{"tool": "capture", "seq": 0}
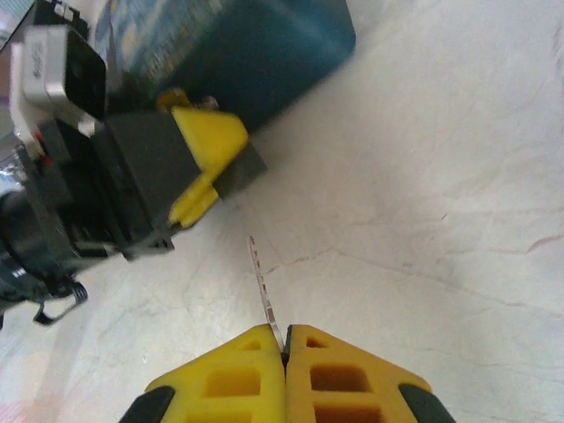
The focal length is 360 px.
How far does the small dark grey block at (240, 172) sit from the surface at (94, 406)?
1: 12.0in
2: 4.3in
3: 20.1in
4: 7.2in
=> 1
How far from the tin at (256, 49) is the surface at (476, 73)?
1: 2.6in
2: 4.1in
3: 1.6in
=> 2
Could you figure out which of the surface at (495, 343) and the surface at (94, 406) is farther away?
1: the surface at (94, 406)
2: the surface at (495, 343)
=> 1
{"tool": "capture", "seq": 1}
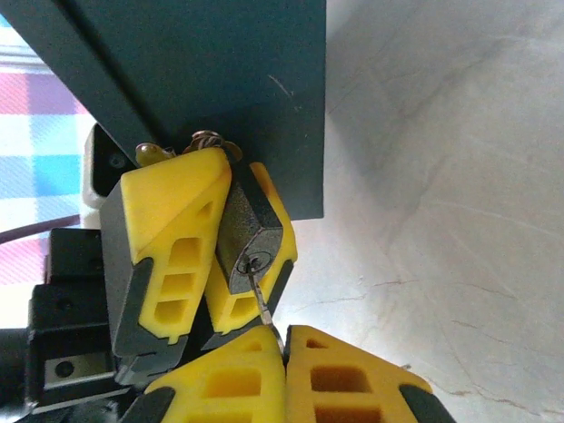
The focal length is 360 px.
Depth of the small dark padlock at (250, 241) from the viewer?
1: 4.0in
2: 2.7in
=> 1
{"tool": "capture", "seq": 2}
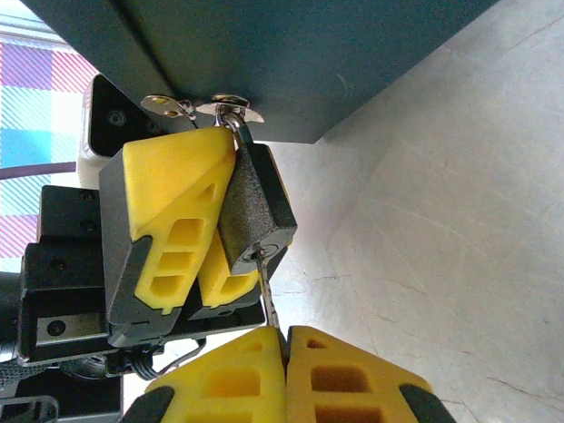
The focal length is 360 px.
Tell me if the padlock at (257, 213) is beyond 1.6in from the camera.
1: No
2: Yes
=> 2
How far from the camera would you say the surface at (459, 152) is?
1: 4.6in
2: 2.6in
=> 1
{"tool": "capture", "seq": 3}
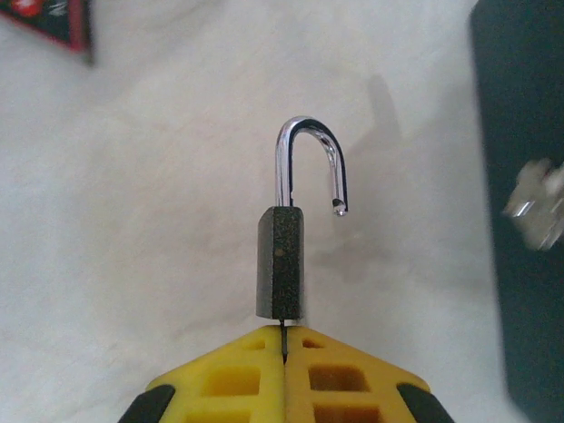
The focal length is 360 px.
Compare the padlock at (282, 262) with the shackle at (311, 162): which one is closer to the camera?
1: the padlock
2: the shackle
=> 1
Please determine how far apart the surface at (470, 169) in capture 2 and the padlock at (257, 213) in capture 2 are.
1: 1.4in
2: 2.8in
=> 2
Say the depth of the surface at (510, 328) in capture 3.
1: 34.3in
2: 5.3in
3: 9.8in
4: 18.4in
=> 2
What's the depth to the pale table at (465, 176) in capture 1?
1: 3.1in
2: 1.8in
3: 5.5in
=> 3
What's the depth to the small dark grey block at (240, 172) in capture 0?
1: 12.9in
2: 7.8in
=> 2
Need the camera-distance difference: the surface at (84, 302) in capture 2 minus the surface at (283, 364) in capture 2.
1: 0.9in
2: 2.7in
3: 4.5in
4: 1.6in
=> 2
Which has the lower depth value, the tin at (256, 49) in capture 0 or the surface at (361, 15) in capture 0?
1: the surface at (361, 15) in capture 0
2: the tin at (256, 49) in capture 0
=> 2
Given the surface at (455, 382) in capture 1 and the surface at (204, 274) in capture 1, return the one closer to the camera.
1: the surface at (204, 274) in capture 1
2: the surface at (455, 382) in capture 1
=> 1
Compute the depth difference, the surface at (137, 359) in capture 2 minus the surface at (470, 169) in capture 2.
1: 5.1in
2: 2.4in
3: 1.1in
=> 2
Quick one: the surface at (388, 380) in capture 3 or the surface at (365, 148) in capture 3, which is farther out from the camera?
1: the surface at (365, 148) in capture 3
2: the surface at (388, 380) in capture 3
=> 1
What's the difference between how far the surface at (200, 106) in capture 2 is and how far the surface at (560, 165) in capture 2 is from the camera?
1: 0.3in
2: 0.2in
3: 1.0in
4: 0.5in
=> 3
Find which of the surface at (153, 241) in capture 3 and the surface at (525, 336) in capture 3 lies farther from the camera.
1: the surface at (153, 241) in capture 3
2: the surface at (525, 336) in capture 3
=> 1
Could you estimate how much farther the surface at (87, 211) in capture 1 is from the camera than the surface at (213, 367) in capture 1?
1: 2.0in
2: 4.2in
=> 2
